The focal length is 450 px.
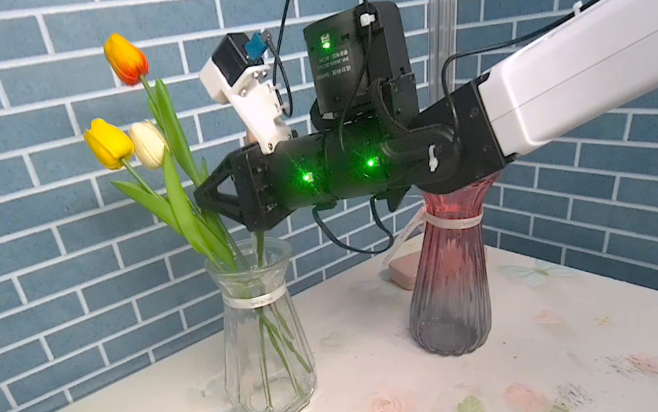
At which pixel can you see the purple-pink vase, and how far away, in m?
[449,286], 0.551 m

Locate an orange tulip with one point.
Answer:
[125, 58]

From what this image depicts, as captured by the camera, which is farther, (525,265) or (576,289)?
(525,265)

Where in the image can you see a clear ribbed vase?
(265, 349)

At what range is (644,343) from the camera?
558 millimetres

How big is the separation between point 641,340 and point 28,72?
0.767 meters

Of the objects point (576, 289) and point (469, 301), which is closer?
point (469, 301)

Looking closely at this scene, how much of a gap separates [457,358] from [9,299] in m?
0.555

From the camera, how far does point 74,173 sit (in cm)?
55.3

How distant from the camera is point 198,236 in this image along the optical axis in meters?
0.443

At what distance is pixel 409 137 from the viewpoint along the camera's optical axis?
0.344 m

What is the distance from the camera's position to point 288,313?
47.5 centimetres

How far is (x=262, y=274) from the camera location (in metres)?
0.438

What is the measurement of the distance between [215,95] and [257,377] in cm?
26.4

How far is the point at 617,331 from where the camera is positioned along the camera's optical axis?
58.6 cm

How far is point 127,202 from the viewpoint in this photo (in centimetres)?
59.8

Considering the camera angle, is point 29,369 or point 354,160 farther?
point 29,369

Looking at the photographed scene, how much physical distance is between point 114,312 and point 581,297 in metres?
0.663

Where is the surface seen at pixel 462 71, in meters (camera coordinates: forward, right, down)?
(0.898, 0.234, -0.211)

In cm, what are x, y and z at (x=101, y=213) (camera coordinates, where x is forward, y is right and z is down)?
(57.7, -29.3, 1.1)
